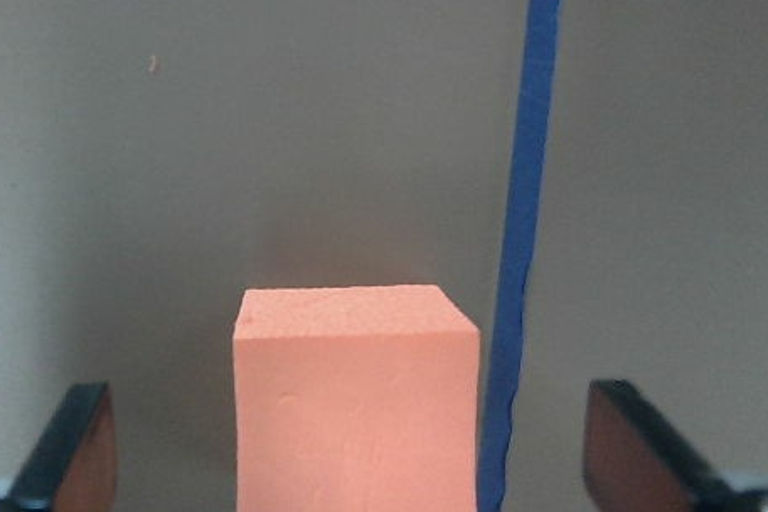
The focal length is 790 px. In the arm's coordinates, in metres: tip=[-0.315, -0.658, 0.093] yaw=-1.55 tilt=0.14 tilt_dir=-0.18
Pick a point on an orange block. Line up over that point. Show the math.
Orange block: at (356, 378)
Going straight down, the gripper lands at: (338, 370)
Offset right in the image ≈ 0.004 m
Offset up in the image ≈ -0.002 m
Image right, in the arm's axes = (cos(yaw), sin(yaw)) = (cos(-1.55), sin(-1.55)) = (0.021, -1.000)
Image up, in the arm's axes = (-sin(yaw), cos(yaw)) = (1.000, 0.021)
Move = offset right × image right + offset up × image up = 0.004 × (0.021, -1.000) + (-0.002) × (1.000, 0.021) = (-0.002, -0.004) m
New position = tip + move = (-0.315, -0.658) + (-0.002, -0.004) = (-0.317, -0.662) m
Distance to move = √((-0.002)² + (-0.004)²) = 0.004 m
Lined up before moving (within 0.02 m)? 0.004 < 0.02, so yes
